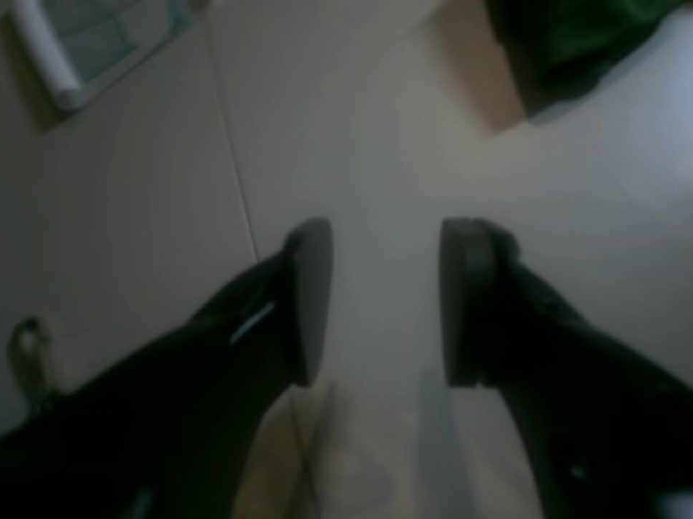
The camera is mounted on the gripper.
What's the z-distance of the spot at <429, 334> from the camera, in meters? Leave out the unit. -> 0.148
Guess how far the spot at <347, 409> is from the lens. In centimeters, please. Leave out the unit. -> 14.9
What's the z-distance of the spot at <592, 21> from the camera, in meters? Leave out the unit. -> 0.147
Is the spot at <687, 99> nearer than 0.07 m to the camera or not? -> No
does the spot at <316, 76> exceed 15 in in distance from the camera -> No
